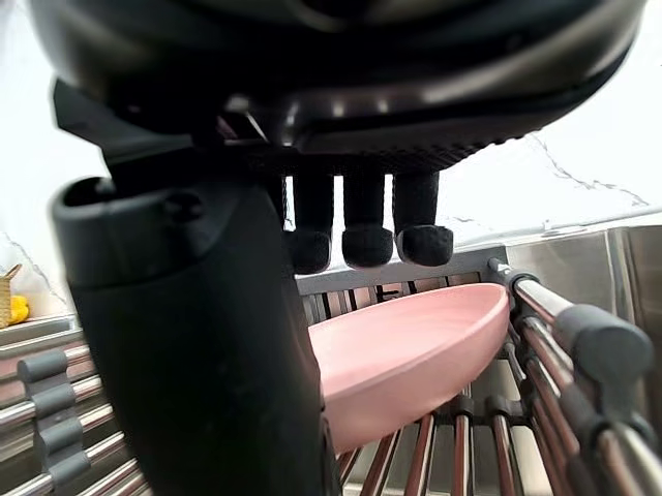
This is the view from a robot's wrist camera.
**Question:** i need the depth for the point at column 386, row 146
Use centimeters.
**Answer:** 6.5cm.

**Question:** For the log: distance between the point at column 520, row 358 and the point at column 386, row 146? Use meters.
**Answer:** 0.114m.

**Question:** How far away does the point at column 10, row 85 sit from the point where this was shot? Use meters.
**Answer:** 0.633m.

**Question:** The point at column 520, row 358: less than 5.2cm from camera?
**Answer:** No.

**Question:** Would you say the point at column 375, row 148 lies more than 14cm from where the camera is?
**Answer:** No.

